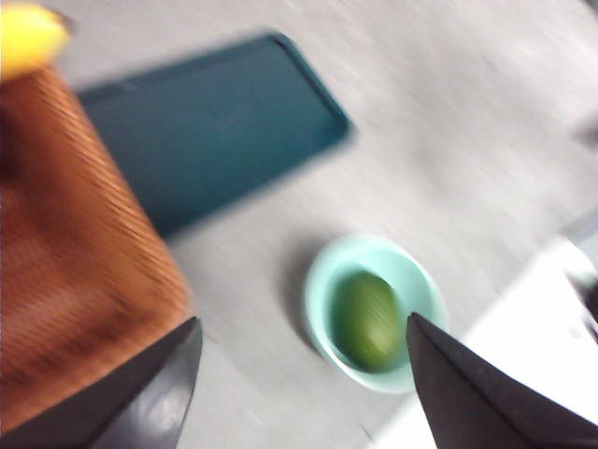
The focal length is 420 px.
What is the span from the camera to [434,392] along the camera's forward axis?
101mm

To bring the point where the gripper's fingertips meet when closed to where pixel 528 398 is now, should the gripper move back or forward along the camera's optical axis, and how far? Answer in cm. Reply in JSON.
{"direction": "back", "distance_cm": 4.5}

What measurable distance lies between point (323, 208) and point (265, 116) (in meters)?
0.113

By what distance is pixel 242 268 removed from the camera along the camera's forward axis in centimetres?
37.0

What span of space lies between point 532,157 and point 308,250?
1.185 ft

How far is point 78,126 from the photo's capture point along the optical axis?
303 millimetres

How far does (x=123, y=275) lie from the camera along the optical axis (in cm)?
30.9

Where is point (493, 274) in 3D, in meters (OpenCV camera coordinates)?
(0.206, 0.054, 0.469)

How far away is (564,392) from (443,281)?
0.172 meters

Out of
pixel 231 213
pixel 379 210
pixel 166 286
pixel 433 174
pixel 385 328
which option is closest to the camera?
pixel 166 286

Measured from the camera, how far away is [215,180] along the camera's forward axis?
1.285ft

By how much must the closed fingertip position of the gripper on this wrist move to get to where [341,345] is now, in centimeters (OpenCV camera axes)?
(2.9, 7.2, 23.6)

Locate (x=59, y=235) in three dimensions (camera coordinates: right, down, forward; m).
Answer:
(-0.186, 0.008, 0.322)

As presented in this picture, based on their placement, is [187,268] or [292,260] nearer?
[187,268]

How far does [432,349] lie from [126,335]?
0.759ft

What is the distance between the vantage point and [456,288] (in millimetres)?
444

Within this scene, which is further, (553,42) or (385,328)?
(553,42)

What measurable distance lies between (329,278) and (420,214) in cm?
14.6

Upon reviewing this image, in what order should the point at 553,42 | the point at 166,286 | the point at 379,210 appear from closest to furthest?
the point at 166,286 → the point at 379,210 → the point at 553,42

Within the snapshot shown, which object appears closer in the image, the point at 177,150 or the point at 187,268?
the point at 187,268

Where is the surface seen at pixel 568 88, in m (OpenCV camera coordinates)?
(0.410, -0.214, 0.666)

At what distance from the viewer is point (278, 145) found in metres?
0.432

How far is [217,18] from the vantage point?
0.465m

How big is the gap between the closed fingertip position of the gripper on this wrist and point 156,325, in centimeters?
18.3

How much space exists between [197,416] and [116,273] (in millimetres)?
122

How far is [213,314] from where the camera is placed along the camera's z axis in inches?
13.66

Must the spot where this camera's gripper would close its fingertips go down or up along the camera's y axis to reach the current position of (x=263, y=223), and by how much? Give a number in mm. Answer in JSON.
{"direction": "up", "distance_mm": 31}
